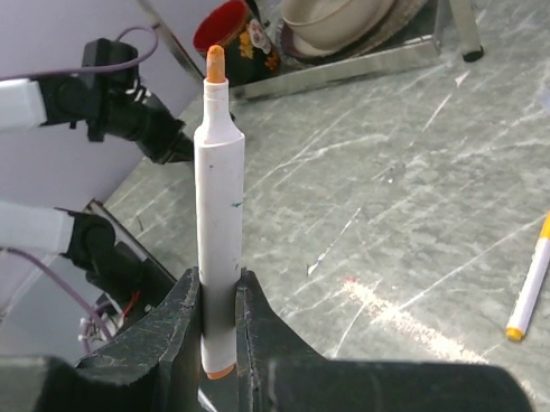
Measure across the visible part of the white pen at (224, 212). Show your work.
Real size: about 1.2 cm
Edge pixels: (196, 212), (242, 212)
Size in the image = 242 - 196 = 46 px
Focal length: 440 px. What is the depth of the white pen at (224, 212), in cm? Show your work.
Distance from the camera = focal length * real size / size in the image = 440 * 1.2 / 46 = 11.5 cm
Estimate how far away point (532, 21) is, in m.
0.52
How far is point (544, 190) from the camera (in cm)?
40.5
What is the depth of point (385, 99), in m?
0.59
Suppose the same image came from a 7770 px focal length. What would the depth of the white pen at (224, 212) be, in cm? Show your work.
Distance from the camera = focal length * real size / size in the image = 7770 * 1.2 / 46 = 202.7 cm
